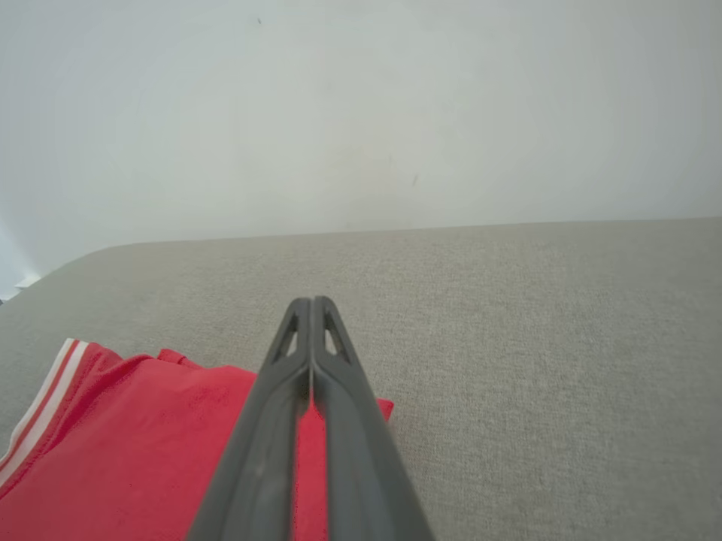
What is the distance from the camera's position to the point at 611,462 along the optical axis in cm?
16.7

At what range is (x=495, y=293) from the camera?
275 mm

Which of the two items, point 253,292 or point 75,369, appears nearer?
point 75,369

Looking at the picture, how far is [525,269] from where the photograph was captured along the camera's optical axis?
0.979ft

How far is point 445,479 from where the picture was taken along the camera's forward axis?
170 millimetres

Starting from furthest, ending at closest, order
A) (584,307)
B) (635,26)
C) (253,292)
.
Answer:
1. (635,26)
2. (253,292)
3. (584,307)

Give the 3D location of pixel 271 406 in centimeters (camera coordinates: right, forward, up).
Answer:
(-1.7, 6.8, -2.5)

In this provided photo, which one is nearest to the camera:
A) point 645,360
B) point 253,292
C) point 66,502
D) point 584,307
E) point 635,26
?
point 66,502

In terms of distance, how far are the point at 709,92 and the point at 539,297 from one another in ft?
1.196

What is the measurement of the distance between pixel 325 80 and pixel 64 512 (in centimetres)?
52.1

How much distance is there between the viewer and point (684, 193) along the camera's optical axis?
475mm

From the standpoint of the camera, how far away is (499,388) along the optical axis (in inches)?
8.09

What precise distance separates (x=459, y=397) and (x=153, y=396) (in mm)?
167

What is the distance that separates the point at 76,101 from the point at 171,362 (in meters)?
0.687

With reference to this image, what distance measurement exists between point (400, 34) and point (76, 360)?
1.576 ft

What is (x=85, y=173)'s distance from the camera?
71.8 centimetres

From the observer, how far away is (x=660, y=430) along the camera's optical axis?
0.177 meters

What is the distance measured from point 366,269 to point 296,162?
322mm

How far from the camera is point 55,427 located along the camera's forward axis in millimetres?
201

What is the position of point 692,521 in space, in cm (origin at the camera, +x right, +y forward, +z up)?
(12.6, 14.5, -9.6)

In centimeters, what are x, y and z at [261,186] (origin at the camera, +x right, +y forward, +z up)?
(-17.3, 62.4, 14.5)

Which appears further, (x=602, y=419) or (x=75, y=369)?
(x=75, y=369)

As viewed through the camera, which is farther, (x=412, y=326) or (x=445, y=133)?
(x=445, y=133)
